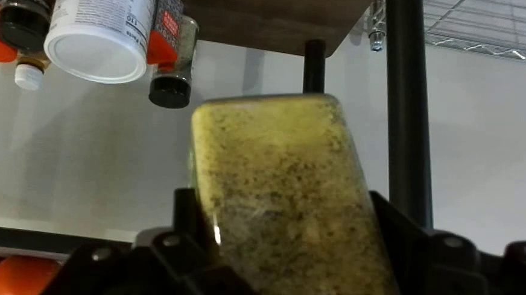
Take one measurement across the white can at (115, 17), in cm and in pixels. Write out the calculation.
True size: about 9.6 cm
Edges: (54, 9), (151, 23)
Size in pixels = sqrt((151 - 54)^2 + (23 - 9)^2) = 98 px
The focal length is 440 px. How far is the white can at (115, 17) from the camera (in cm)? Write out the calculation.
Depth = focal length * true size / size in pixels = 440 * 9.6 / 98 = 43.1 cm
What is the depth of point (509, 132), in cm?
81.6
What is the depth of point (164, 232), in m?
0.128
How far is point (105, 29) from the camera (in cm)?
41.6
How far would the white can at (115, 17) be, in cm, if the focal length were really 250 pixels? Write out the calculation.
Depth = focal length * true size / size in pixels = 250 * 9.6 / 98 = 24.5 cm
